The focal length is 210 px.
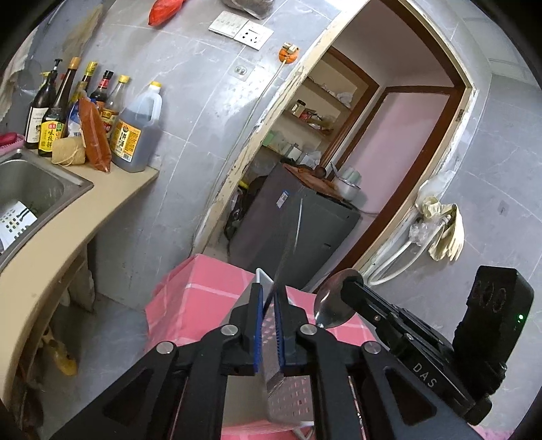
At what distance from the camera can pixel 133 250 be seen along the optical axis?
2.287 feet

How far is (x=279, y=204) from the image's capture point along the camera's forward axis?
1.19 meters

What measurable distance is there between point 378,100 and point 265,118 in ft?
5.49

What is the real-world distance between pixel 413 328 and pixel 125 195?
1.783ft

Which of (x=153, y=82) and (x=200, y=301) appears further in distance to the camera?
(x=153, y=82)

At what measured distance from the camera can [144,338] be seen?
794 mm

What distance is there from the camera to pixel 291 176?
1.19m

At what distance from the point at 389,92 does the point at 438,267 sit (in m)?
1.66

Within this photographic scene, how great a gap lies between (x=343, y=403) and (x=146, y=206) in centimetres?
73.5

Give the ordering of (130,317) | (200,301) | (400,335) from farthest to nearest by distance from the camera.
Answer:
(130,317)
(200,301)
(400,335)

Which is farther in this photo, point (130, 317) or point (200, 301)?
point (130, 317)

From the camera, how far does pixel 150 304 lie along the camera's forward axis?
40.6cm

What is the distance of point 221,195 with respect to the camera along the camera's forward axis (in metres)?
0.66

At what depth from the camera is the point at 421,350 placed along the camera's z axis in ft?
0.28

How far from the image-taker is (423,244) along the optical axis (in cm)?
68.9

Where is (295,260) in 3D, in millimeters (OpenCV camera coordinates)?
(173, 154, 1327)

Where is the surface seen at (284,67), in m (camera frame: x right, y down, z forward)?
(0.046, -0.486, 0.456)

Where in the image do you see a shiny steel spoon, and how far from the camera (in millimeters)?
[334, 301], 165 millimeters
